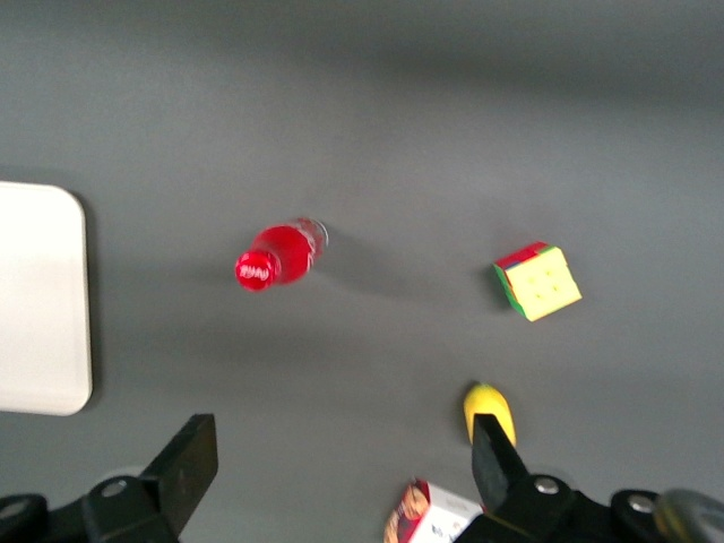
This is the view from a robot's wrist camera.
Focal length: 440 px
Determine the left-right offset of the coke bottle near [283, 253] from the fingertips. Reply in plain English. That's 2.1 inches to the left.
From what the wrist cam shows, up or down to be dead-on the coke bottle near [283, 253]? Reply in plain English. Go up to aim at the coke bottle near [283, 253].
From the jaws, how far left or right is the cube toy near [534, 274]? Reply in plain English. 6.8 inches to the right to line up with the cube toy near [534, 274].
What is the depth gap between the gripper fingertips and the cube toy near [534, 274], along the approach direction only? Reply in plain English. Approx. 11.0 inches.
